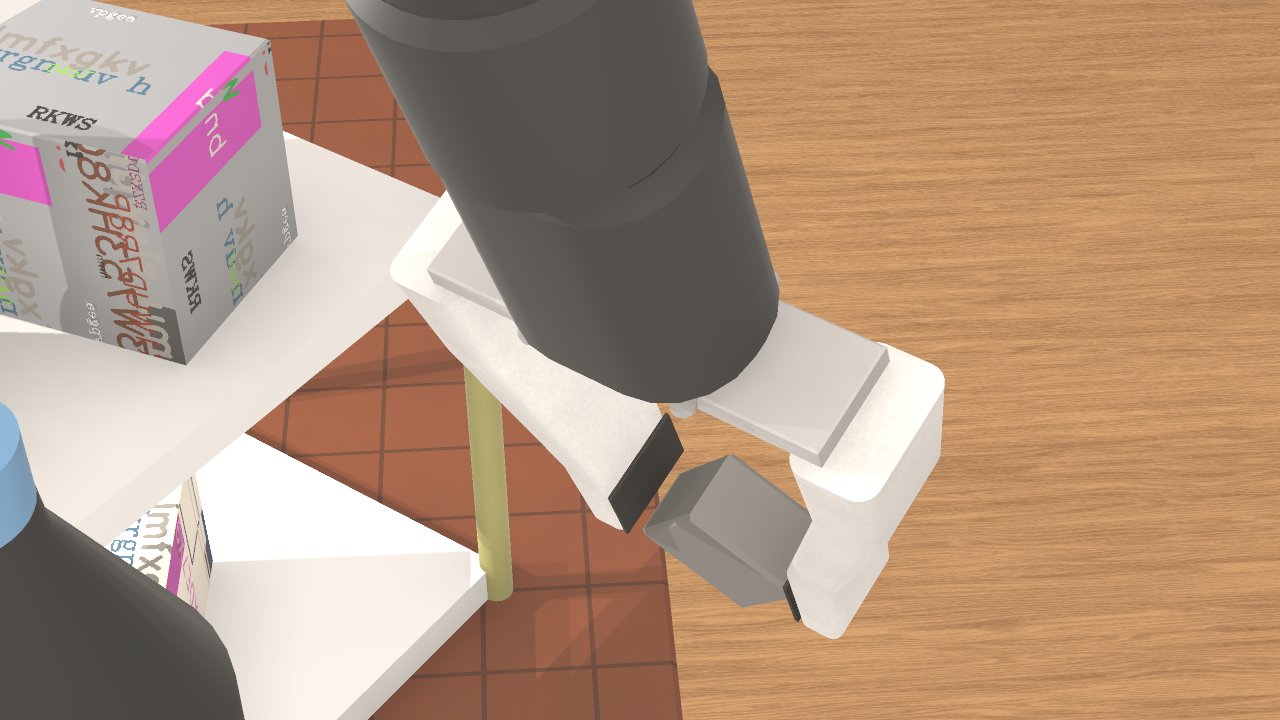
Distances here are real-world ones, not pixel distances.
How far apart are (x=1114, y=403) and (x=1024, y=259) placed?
0.26 metres

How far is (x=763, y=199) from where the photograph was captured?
2.50 m

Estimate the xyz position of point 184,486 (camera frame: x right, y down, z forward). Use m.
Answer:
(-0.157, 0.044, 0.705)

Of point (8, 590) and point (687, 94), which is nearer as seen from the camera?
point (687, 94)

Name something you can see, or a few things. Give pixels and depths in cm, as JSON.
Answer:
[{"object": "block", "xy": [731, 529], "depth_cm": 43.9}]

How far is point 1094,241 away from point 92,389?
1.98m

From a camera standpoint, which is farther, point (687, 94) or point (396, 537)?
point (396, 537)

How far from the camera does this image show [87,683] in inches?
15.32

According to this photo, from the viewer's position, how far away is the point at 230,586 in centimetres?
74.7

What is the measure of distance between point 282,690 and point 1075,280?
179.1cm

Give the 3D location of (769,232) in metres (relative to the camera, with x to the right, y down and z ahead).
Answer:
(0.155, -0.152, 2.446)

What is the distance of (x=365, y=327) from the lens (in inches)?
24.60

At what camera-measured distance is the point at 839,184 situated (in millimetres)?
2519

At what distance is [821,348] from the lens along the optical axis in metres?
0.36

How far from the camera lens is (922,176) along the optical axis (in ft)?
8.30

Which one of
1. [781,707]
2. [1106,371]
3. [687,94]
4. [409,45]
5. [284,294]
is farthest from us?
[1106,371]

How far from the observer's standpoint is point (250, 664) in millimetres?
719

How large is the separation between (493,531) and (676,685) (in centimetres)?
8.6
